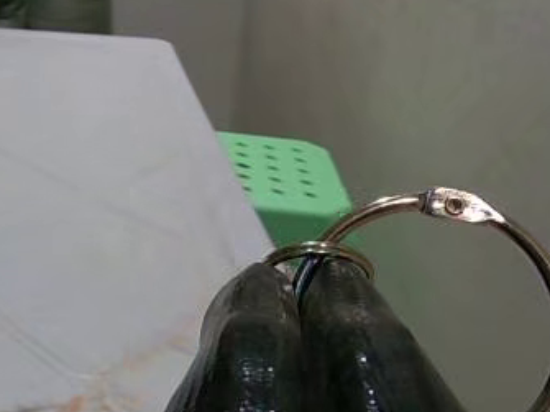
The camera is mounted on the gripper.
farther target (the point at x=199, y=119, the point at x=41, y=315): point at x=199, y=119
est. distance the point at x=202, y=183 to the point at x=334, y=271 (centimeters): 34.6
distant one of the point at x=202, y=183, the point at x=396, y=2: point at x=396, y=2
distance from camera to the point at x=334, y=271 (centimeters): 9.6
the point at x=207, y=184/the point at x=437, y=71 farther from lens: point at x=437, y=71
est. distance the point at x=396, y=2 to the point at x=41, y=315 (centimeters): 73.1
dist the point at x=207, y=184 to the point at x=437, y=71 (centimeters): 46.6
